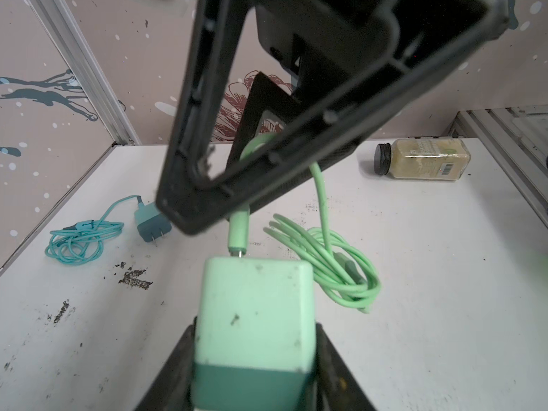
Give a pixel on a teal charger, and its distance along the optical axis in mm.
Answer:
[148,226], 323 mm

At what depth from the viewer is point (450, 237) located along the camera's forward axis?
12.04 inches

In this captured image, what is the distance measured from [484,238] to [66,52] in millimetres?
733

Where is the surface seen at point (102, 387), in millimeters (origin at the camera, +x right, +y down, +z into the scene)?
(-170, 168, 226)

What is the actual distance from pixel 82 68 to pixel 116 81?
63 millimetres

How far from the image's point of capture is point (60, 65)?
1.402 ft

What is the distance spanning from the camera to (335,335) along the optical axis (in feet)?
0.806

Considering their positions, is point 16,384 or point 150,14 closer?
point 16,384

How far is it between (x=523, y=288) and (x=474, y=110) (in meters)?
0.335

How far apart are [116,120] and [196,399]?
24.89 inches

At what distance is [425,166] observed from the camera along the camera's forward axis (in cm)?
34.8

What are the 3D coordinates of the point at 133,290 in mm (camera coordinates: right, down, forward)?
(-177, 100, 289)

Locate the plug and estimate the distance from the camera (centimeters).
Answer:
(254,314), 8.0 centimeters

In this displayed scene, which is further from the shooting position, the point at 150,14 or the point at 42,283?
the point at 150,14

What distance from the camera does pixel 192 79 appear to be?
60mm

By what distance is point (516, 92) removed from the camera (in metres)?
0.442

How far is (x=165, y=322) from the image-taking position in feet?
0.862

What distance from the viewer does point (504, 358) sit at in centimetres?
22.8

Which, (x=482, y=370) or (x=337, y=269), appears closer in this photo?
(x=337, y=269)
